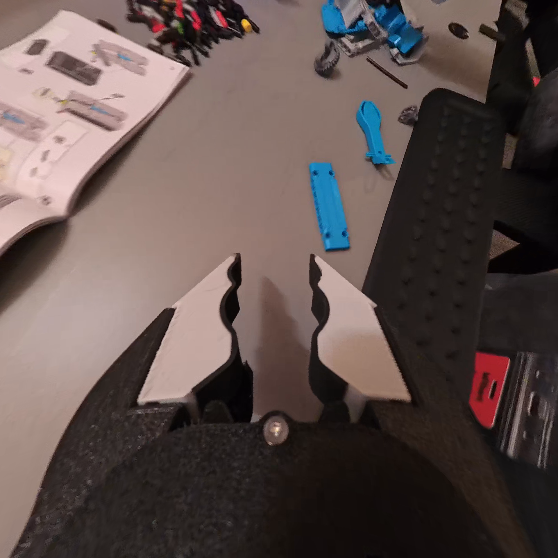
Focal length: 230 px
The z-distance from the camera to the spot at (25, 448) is 13.8 cm.
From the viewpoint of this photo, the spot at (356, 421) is 6.7 cm away.
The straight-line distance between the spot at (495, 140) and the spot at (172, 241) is 35.7 cm.
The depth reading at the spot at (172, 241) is 18.8 cm.
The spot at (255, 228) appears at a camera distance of 20.4 cm.
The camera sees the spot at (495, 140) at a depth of 26.1 cm.
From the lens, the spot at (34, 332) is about 15.4 cm away.
